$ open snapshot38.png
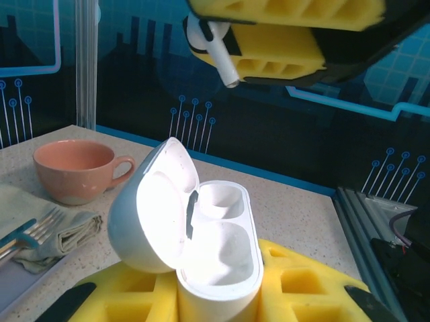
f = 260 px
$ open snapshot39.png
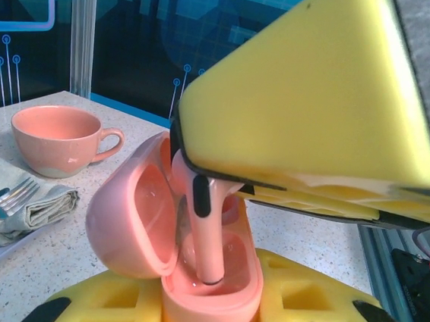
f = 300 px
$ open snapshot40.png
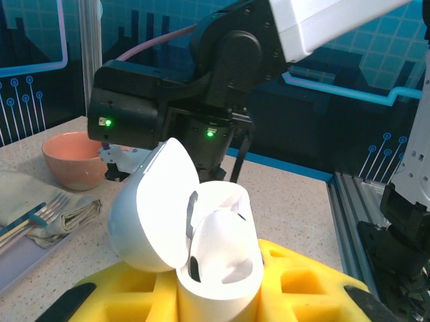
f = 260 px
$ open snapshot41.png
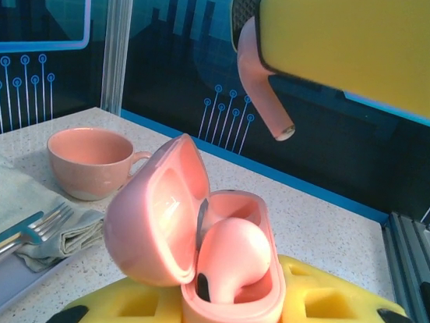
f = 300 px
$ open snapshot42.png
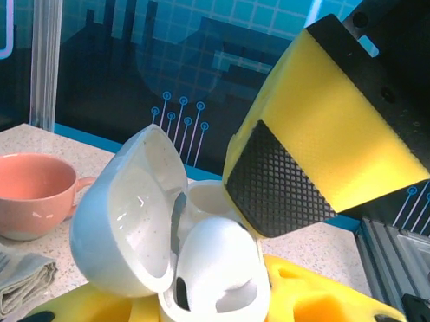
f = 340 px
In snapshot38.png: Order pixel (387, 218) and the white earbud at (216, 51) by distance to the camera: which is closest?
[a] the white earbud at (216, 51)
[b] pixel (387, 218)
a
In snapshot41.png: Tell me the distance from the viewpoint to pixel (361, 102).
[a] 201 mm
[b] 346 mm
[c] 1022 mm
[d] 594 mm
d
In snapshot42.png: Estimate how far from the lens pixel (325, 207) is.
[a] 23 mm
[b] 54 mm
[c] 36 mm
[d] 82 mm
d
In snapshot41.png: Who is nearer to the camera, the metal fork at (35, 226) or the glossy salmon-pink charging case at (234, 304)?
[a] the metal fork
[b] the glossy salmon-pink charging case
b
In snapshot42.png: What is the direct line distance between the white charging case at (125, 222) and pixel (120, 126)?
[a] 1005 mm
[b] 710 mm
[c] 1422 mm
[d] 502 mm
b
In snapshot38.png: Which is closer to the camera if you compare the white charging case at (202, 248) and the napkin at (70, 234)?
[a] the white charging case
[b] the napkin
a
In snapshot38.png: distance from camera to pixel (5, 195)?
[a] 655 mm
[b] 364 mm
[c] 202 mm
b
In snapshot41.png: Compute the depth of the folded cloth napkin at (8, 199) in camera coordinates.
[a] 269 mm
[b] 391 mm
b
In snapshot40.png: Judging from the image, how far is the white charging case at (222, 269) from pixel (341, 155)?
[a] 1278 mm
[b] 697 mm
b
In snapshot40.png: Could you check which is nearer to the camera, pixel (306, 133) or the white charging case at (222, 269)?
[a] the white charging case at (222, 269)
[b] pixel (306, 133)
a
